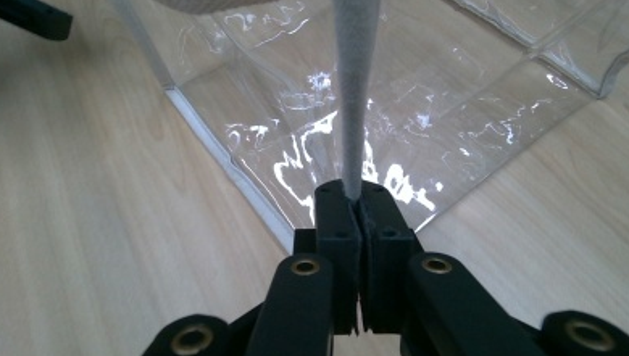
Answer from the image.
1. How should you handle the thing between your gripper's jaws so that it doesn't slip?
Keep the jaws firmly closed and move slowly
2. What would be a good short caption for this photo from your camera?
Black gripper holding a strap over clear plastic
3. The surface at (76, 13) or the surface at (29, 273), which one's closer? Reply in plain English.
The surface at (29, 273), by the look of it.
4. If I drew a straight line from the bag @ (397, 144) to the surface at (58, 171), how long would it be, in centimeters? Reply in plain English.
Roughly 23.2 centimetres in a straight line.
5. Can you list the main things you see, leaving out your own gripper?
Clear plastic bag, grey strap, wooden surface
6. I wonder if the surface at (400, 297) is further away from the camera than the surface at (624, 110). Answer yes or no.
No.
